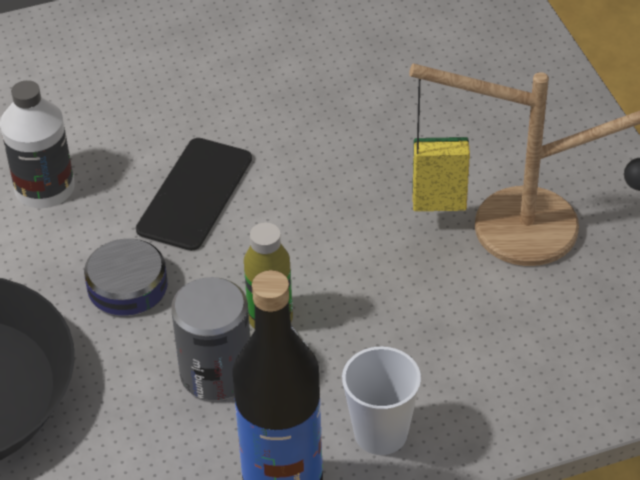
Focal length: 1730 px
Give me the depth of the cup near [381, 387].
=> The cup near [381, 387] sits about 1.69 m away.
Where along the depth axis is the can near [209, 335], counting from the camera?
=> Estimated at 1.65 m.
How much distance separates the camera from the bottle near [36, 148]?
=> 1.85 m or so.
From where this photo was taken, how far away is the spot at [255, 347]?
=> Around 1.48 m.
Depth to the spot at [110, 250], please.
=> 1.82 m from the camera.
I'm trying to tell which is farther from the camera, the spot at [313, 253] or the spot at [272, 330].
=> The spot at [313, 253] sits farther back.
